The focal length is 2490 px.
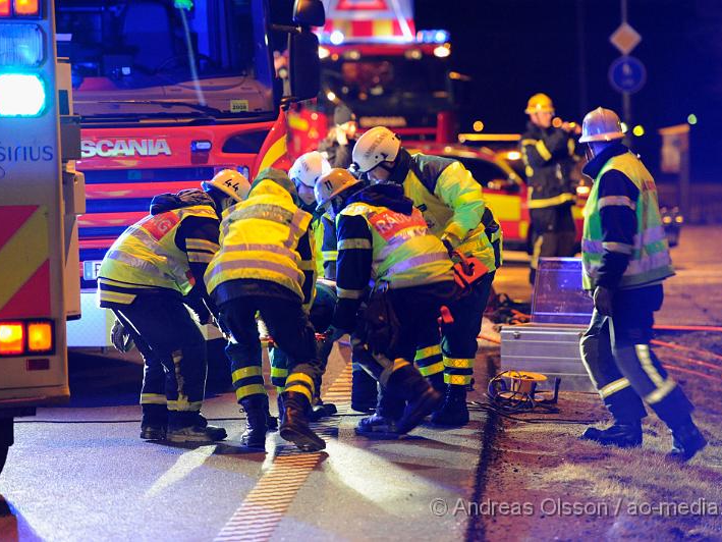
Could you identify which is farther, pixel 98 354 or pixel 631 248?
pixel 98 354

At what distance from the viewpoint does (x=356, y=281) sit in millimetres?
14063

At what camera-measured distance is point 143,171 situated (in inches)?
706

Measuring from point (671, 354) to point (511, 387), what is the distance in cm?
408

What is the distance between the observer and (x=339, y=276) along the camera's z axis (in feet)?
46.2

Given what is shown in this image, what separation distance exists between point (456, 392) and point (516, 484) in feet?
9.49

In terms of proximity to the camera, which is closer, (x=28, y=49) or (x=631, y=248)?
(x=28, y=49)

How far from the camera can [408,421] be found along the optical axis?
1411 cm

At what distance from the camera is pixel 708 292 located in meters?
27.7

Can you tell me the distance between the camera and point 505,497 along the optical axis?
12.0 meters

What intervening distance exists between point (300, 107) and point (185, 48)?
612 cm

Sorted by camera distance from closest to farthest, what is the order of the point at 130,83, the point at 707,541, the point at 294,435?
the point at 707,541, the point at 294,435, the point at 130,83

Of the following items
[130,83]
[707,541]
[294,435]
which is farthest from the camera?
[130,83]

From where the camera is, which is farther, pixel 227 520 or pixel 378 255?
pixel 378 255

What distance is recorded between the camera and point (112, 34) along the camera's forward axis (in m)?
18.5

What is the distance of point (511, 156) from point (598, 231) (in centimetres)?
2068

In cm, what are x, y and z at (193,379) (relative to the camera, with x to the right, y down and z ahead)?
(-96, 63, 1435)

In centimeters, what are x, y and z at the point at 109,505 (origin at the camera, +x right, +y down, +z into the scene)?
(-119, 111, 1180)

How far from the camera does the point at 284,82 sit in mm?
19532

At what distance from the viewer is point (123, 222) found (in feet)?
58.5

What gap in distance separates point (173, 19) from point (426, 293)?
5084mm

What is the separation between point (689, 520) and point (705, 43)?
68.7 m

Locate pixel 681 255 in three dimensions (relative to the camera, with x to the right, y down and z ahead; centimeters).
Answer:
(471, -23, 3653)
